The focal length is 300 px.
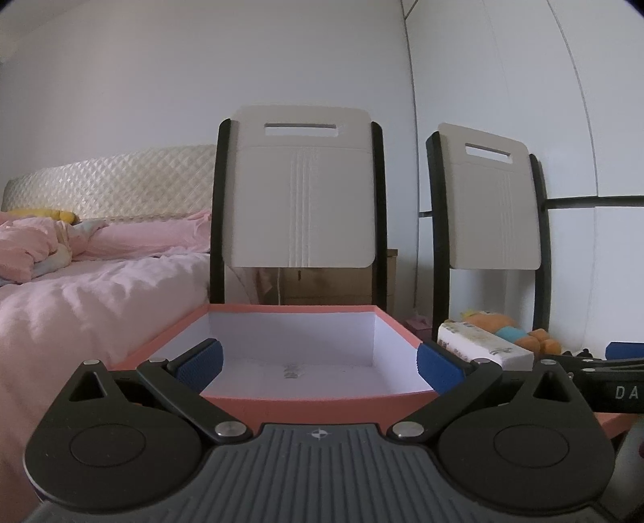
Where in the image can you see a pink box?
[322, 400]

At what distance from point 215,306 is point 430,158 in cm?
53.0

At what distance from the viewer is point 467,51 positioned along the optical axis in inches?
33.44

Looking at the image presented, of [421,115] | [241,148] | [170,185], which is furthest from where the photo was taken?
[421,115]

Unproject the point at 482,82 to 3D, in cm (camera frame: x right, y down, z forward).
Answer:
(58.3, -67.3, 80.7)

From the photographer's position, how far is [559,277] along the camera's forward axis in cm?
57.7

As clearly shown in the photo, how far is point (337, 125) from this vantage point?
0.567 m

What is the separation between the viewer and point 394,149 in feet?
4.646

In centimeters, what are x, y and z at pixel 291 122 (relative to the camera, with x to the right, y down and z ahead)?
(-5.8, -30.0, 56.1)

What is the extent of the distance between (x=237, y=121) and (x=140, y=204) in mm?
930

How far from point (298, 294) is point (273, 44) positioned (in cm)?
135.3

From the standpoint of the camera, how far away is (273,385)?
44.4cm

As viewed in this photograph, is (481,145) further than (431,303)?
No

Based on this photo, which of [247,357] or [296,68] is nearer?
[247,357]

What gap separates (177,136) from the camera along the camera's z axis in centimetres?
128.5

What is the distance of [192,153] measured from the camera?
1220 millimetres

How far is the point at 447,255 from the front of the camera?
57.6 cm

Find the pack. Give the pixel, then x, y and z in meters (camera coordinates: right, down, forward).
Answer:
(479,342), at (0.174, 0.078, 0.290)

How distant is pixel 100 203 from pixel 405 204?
1.544m
